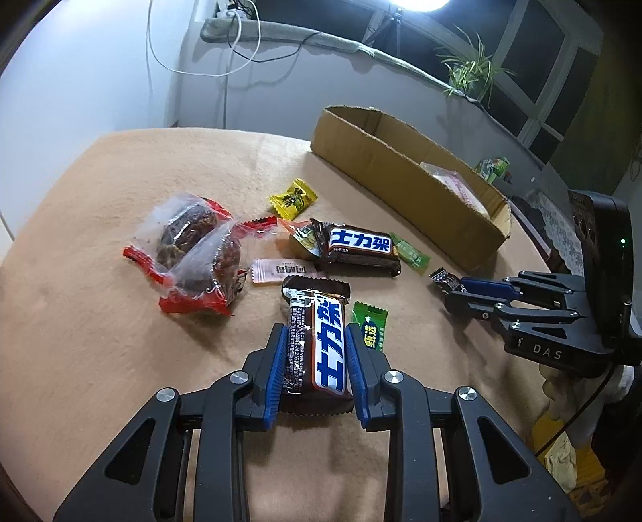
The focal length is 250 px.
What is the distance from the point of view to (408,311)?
0.582 feet

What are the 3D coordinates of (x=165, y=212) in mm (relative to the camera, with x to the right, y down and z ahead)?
(-101, -36, 140)

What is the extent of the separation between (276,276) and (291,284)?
0.074 ft

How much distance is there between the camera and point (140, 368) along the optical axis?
9.9cm

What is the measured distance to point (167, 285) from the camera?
0.363 feet

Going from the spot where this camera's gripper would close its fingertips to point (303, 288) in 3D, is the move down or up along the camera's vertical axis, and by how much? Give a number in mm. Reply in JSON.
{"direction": "up", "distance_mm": 23}

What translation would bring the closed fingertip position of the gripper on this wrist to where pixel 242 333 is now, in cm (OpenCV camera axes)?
(-4.1, 0.3, 0.1)

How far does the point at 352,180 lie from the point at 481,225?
155 millimetres

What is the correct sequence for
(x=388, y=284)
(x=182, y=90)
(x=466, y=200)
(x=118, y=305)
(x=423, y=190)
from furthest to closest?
(x=182, y=90), (x=466, y=200), (x=423, y=190), (x=388, y=284), (x=118, y=305)

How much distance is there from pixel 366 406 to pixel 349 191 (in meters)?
0.230

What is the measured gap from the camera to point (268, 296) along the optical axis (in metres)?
0.151

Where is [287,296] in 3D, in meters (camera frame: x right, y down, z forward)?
(-0.016, 0.016, 0.135)

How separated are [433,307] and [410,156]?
282 millimetres

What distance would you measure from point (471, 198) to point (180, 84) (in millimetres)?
745

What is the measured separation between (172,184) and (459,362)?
288 mm

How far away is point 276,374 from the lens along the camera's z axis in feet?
0.273

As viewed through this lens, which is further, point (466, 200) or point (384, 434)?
point (466, 200)

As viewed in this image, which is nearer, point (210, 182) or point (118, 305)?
point (118, 305)

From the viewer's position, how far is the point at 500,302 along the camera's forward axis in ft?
0.468

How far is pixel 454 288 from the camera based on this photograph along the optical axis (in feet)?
0.608

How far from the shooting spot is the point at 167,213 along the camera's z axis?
140 millimetres

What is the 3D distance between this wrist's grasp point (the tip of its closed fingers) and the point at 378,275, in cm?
8.4

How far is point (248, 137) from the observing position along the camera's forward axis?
10.99 inches

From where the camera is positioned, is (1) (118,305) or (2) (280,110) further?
(2) (280,110)

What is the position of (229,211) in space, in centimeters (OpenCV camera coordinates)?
(-7.1, -4.6, 19.1)

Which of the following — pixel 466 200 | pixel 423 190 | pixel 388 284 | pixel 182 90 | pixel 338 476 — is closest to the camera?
pixel 338 476

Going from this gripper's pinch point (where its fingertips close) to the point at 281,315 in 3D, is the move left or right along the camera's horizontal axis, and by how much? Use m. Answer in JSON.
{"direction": "left", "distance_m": 0.021}
